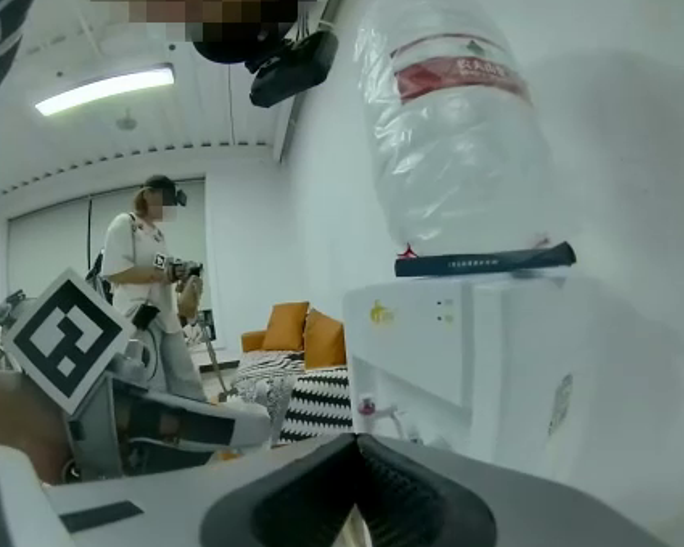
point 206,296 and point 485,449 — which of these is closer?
point 485,449

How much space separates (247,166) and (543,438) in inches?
141.56

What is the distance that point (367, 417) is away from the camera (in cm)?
30.1

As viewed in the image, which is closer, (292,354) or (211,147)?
(292,354)

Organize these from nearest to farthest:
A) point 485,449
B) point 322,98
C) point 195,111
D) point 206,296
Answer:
point 485,449
point 322,98
point 195,111
point 206,296

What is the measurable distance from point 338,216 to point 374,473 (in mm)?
1369

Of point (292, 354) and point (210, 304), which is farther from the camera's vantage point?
point (210, 304)

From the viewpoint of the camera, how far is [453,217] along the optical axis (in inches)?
9.98

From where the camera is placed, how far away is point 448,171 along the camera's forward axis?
24.5 centimetres

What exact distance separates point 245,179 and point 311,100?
146.5cm

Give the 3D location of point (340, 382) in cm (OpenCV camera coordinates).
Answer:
(-0.9, 34.9, 73.6)

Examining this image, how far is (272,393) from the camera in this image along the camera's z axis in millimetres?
674

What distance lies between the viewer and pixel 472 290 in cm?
15.7

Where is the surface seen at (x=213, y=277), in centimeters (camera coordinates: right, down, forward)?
(-153.9, 1.7, 279.4)

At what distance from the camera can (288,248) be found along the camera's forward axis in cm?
304.4

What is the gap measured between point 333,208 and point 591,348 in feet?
4.564

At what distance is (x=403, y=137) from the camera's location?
27.8cm

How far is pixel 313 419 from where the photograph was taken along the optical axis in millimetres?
659

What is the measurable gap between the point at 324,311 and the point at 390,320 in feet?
5.056

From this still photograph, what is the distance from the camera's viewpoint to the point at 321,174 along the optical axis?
169.6 centimetres

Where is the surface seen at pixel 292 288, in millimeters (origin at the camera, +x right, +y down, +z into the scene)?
(-614, 181, 2987)

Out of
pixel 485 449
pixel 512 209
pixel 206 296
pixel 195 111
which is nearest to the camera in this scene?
pixel 485 449

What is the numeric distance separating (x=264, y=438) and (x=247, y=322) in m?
2.909
